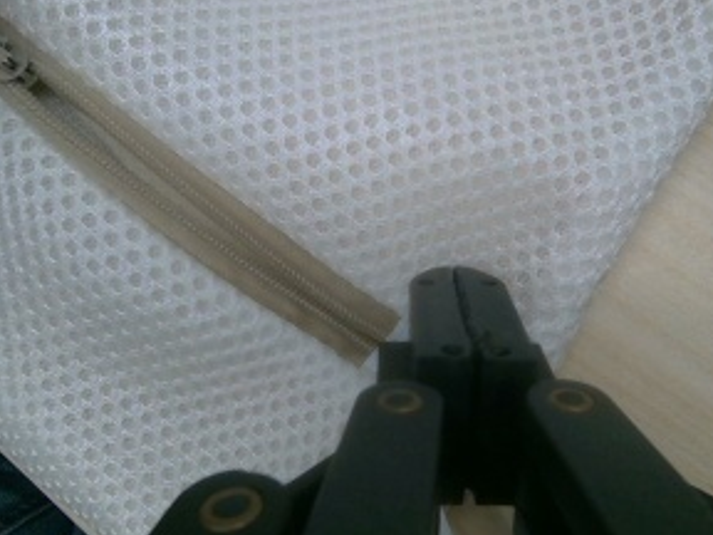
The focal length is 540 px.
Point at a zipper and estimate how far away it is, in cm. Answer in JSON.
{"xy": [162, 184], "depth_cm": 10.5}
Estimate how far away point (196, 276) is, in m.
0.103
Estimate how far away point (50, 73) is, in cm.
11.0
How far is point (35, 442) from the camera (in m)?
0.124
